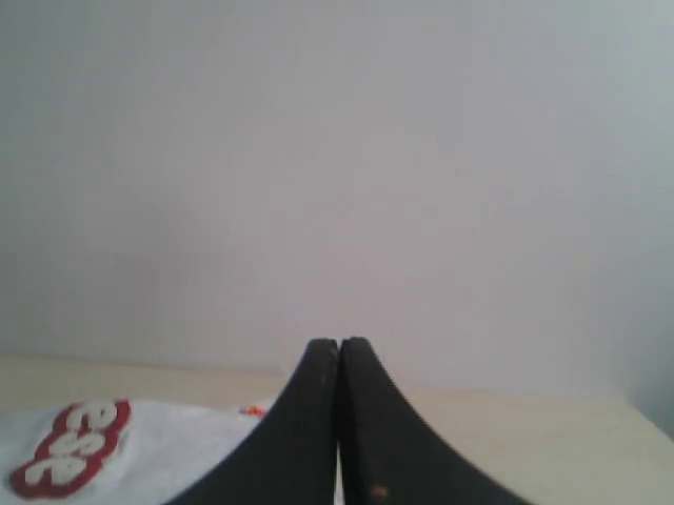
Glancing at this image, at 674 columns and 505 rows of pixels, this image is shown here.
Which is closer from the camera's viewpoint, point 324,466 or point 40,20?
point 324,466

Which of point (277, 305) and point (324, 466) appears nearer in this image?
point (324, 466)

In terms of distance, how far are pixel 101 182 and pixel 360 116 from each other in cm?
31.1

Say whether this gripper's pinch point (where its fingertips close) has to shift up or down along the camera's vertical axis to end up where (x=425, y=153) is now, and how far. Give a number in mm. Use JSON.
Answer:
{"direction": "up", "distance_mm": 120}

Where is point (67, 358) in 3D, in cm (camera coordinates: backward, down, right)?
(-67.7, 16.6, -34.6)

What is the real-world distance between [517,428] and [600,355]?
0.145 meters

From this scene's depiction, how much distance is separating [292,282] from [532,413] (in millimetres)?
323

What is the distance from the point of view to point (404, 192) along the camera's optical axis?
1.955ft

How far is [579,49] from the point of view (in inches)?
21.20

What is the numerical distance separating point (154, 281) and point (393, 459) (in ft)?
2.027

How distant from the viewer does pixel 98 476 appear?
42.2cm

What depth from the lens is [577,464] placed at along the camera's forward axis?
1.747 ft

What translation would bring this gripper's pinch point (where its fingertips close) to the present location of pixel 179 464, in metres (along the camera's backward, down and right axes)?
(-0.345, 0.175, -0.140)

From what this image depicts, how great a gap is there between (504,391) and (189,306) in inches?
15.99

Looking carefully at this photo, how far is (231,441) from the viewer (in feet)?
1.625

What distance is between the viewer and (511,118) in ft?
1.849

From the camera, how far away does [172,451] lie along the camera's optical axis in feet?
1.574

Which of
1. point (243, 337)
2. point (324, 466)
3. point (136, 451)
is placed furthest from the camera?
point (243, 337)

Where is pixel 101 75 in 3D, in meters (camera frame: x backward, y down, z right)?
(-0.573, -0.169, -0.256)

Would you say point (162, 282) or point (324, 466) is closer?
point (324, 466)

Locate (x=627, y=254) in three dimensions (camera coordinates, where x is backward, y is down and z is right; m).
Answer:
(-0.597, 0.028, 0.332)

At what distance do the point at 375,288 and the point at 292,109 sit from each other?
0.232 m

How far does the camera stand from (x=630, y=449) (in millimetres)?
566

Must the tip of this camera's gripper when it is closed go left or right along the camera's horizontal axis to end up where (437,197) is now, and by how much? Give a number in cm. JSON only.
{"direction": "right", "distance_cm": 11.5}

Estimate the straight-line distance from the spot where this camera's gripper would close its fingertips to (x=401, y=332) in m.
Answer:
0.532

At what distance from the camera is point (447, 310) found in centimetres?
62.8

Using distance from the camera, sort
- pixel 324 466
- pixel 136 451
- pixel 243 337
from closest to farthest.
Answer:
pixel 324 466, pixel 136 451, pixel 243 337
